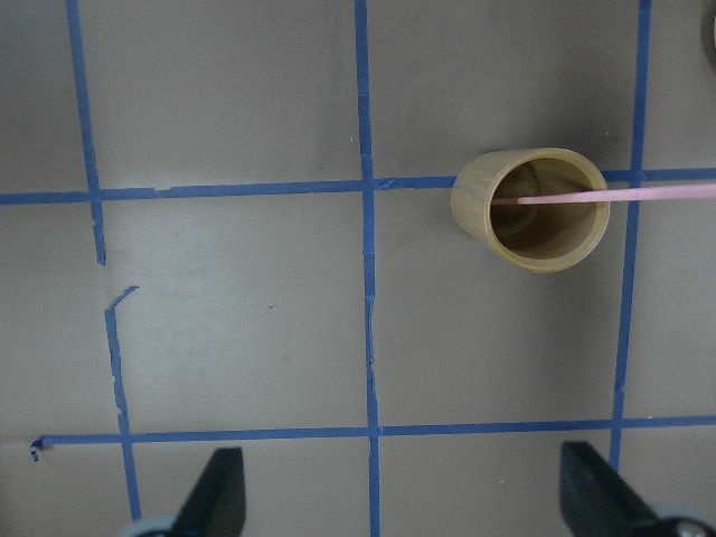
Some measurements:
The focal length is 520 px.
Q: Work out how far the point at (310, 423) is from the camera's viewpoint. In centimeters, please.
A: That's 51.1 centimeters.
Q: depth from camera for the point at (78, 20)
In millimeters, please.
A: Looks like 435 millimeters.
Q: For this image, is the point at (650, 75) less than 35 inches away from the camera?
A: yes
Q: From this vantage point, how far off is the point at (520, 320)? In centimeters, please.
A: 48.9 centimeters.
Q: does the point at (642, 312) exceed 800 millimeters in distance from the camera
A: no
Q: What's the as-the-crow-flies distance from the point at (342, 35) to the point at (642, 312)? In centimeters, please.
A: I'd say 37.3 centimeters.
